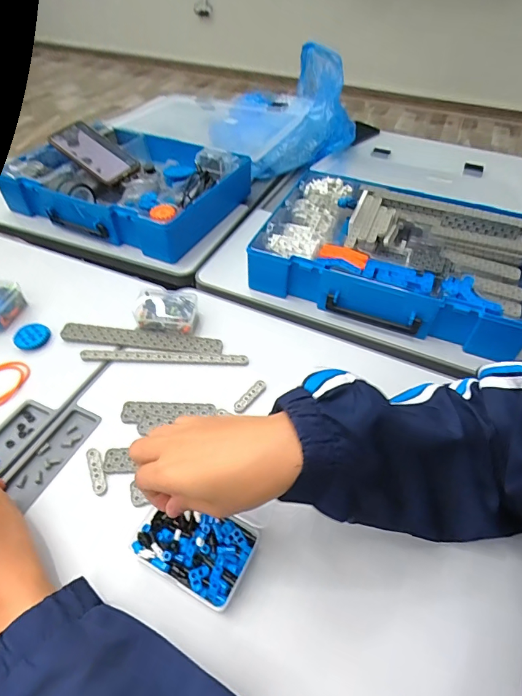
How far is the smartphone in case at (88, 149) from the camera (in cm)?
70.3
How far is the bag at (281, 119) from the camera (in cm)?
86.4
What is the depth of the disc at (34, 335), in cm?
50.4
